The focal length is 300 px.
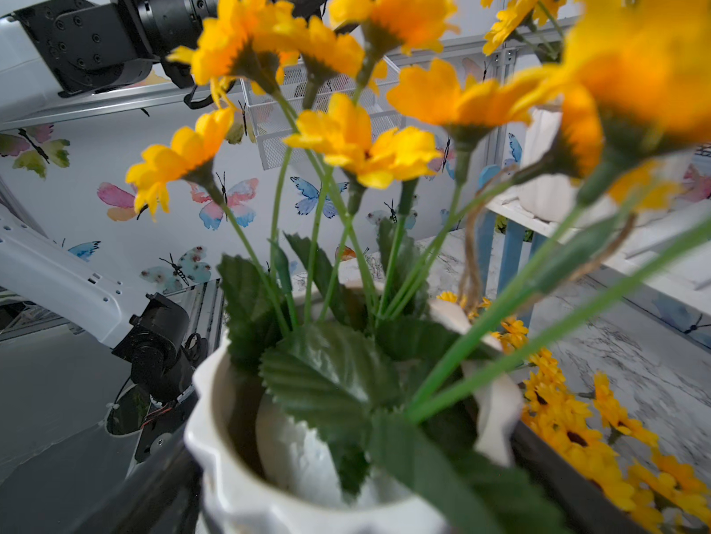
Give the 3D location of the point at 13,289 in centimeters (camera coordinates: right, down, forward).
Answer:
(-38.8, 2.3, 32.4)

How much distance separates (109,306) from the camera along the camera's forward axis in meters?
0.360

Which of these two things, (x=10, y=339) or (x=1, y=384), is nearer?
(x=1, y=384)

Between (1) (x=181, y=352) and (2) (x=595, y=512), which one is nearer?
(2) (x=595, y=512)

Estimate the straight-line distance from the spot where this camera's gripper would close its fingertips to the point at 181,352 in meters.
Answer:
0.450

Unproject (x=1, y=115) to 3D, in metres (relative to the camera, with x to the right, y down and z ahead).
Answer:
(-0.312, -0.124, 0.251)

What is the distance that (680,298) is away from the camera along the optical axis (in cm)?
15.7

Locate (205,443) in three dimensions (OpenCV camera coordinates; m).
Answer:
(-0.033, 0.036, 0.064)

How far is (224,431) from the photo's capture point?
0.070 meters

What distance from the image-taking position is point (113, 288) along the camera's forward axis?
375 millimetres

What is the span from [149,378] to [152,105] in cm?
45.0

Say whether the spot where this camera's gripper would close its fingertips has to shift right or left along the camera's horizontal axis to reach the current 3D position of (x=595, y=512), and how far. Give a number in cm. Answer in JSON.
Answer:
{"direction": "right", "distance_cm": 5.2}

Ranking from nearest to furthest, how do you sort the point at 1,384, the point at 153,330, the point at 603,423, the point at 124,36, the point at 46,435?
the point at 603,423, the point at 124,36, the point at 153,330, the point at 46,435, the point at 1,384

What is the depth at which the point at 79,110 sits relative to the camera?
50.1 cm

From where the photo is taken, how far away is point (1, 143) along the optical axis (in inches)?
19.43

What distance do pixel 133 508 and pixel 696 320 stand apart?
69.9 centimetres

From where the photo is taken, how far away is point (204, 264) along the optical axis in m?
0.716

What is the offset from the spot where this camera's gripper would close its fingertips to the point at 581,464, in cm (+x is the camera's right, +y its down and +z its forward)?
(12.8, 5.3, 7.6)

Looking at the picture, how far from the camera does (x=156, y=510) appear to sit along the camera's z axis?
0.071m

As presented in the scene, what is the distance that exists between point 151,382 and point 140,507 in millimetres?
426

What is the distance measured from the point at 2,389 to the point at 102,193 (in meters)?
0.374

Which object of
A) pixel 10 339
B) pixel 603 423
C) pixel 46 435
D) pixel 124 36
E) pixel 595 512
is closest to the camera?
pixel 595 512

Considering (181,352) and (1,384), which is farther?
(1,384)

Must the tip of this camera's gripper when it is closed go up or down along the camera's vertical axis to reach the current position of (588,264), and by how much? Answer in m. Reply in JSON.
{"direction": "up", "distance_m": 0.051}

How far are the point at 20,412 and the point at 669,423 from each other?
932 mm

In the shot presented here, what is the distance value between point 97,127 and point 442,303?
2.321ft

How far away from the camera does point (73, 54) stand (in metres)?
0.237
